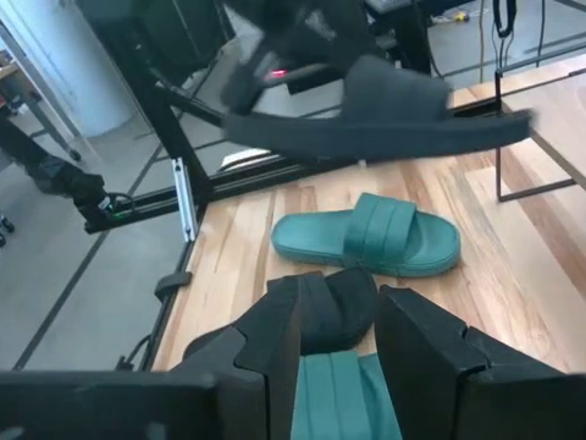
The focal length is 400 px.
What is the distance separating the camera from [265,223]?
670mm

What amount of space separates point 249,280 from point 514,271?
339 millimetres

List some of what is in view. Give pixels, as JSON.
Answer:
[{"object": "lifted slide", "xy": [377, 110]}]

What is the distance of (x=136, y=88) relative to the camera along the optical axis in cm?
64.6

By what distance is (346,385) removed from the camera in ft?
1.13

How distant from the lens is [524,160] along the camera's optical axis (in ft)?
1.89

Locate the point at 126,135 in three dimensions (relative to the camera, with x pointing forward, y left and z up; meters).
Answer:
(4.386, 1.834, 0.935)

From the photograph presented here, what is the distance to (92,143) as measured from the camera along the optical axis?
4.43m

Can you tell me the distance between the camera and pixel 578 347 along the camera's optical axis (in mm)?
354

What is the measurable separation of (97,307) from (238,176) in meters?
1.71

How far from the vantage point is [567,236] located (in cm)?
44.8

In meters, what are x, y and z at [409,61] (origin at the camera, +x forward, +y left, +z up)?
(1.017, -0.302, 0.408)

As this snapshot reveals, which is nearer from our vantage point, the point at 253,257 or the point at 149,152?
the point at 253,257

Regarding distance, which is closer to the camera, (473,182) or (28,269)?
(473,182)

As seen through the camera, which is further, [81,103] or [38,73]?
[81,103]

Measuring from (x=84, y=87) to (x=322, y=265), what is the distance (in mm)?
4513

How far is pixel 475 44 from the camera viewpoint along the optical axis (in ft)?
9.90

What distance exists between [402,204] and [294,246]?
153 millimetres
